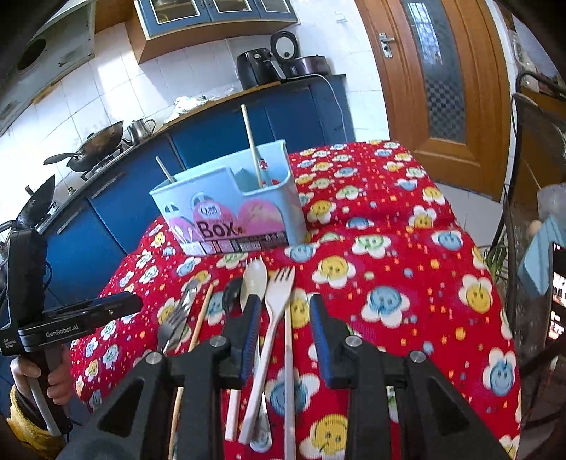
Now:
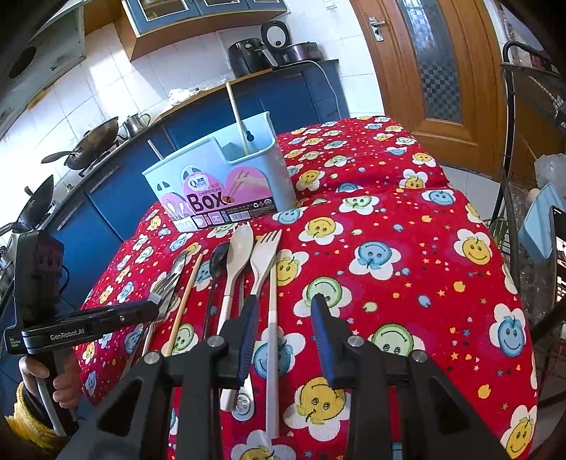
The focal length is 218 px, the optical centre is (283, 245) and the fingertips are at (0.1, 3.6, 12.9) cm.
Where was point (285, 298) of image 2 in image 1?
[299, 340]
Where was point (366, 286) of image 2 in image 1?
[377, 333]
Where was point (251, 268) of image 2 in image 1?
[266, 307]
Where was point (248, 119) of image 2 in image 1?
[263, 146]
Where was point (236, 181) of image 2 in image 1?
[249, 213]
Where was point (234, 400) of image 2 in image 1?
[253, 434]
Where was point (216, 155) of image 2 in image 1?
[230, 186]
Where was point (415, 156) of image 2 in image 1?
[425, 191]
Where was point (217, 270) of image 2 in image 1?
[230, 305]
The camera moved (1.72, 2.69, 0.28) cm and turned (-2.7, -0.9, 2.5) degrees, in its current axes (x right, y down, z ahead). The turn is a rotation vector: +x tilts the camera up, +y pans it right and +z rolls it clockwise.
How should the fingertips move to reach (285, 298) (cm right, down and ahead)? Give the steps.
Match in image 1: (299, 340)
Lens distortion: too large to triangulate
Depth: about 15.8 cm
Right of the camera = (x - centre x) * depth / focal length = (285 - 283) * 15.8 / 218 = 0.1 cm
Down from the camera = (y - centre y) * depth / focal length = (298 - 245) * 15.8 / 218 = 3.8 cm
From the fingertips = (right, down, depth) - fingertips = (0.1, 3.8, 15.8) - (0.1, 3.6, 12.9) = (0.0, 0.2, 2.9) cm
Between the fingers? no
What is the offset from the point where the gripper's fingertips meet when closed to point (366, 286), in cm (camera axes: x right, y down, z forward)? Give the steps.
Match in image 1: (377, 333)
Lens distortion: too large to triangulate
Depth: about 14.1 cm
Right of the camera: about 5.8 cm
Down from the camera: about 2.8 cm
From the fingertips = (right, down, depth) - fingertips = (5.8, 2.8, 14.1) - (0.1, 3.6, 12.9) = (5.7, -0.8, 1.2) cm
Between the fingers? no
